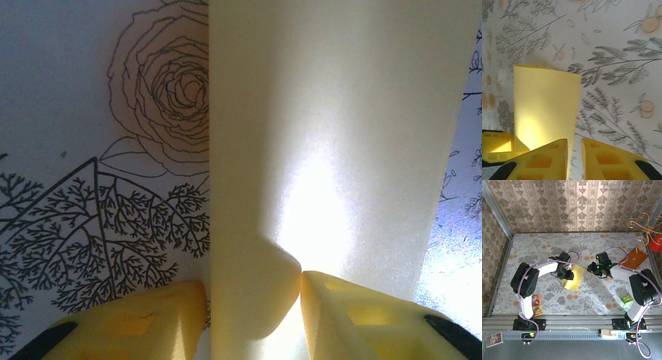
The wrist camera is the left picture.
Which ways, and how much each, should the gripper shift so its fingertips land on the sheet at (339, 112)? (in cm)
Travel 2.5 centimeters right, 5.3 centimeters up and 1.3 centimeters forward.
